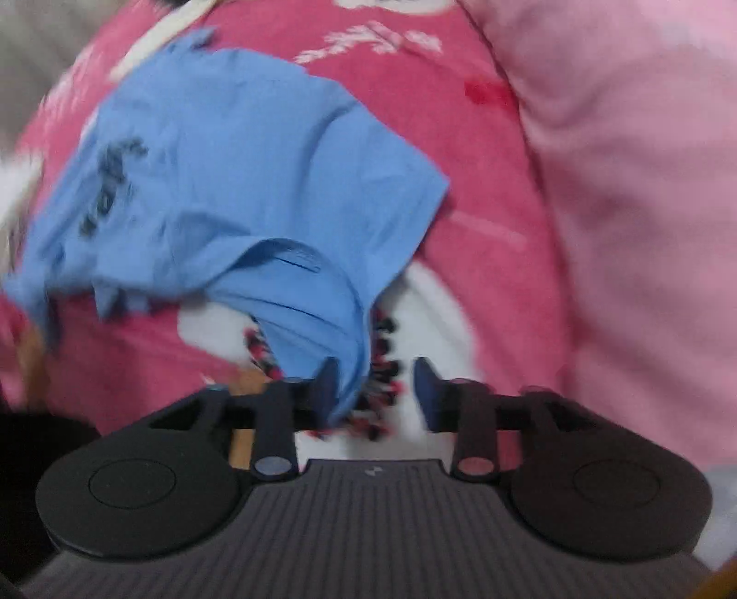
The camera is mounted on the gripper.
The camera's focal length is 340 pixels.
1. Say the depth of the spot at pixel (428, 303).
about 10 inches
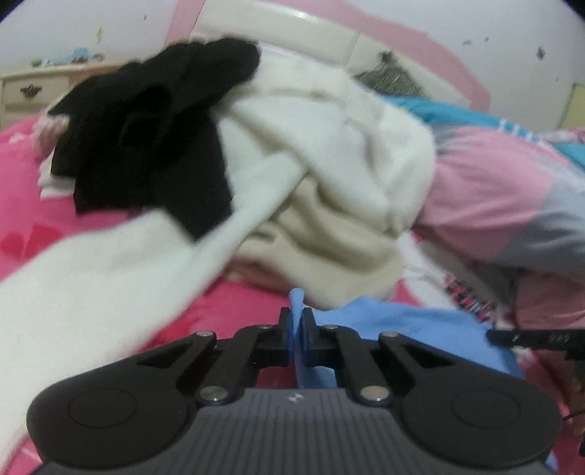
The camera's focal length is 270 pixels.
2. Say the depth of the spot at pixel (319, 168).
about 9 inches
